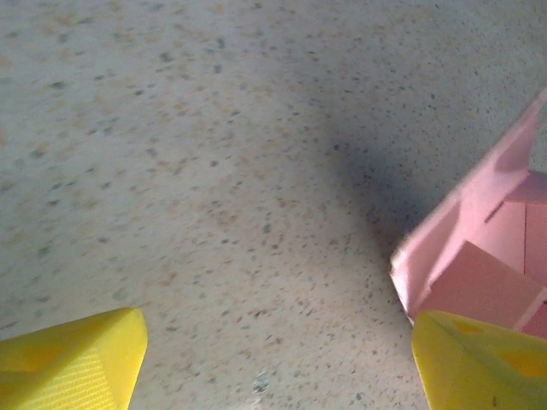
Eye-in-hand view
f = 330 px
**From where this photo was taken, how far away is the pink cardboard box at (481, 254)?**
From where the picture was taken, the pink cardboard box at (481, 254) is about 160 millimetres away.

